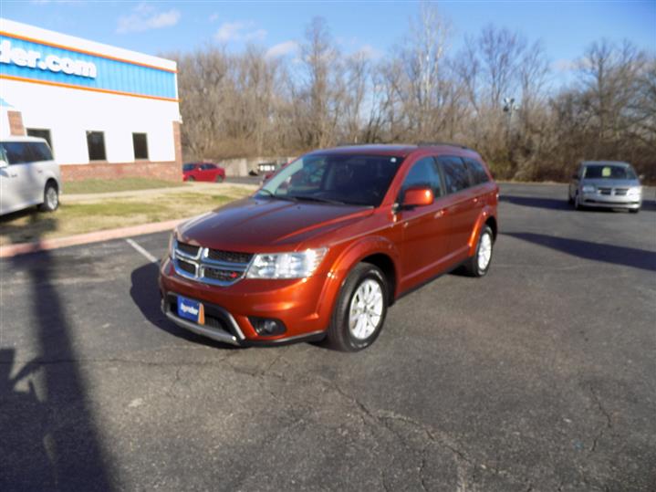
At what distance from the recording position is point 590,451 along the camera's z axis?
264 cm

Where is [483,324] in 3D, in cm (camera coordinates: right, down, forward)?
(154, 78, 459)

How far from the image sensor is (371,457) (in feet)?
8.48

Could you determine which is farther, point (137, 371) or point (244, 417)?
point (137, 371)

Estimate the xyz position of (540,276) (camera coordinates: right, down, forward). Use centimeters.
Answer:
(296, 42, 644)

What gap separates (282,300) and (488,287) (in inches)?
137

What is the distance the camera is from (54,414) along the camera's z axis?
117 inches

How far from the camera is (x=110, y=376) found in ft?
11.4

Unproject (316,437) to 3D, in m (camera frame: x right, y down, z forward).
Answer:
(-0.07, 1.15, 2.77)

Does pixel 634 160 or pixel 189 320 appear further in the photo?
pixel 634 160

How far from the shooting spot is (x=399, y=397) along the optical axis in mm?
3201

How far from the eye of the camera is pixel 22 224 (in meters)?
9.86

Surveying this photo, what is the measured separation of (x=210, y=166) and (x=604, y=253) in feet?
87.8

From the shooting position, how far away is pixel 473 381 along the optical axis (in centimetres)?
343

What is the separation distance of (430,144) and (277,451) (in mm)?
3865

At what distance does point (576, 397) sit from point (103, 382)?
3378 millimetres

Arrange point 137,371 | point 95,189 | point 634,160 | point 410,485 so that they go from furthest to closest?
1. point 634,160
2. point 95,189
3. point 137,371
4. point 410,485

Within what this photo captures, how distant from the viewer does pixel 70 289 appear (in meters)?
5.64

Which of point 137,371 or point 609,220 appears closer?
point 137,371

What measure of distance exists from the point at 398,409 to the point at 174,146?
23.9m

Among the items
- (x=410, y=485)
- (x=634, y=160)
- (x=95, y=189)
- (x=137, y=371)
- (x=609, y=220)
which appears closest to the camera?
(x=410, y=485)

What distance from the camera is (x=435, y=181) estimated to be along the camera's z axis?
5.06 m

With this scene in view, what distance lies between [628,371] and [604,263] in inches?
165
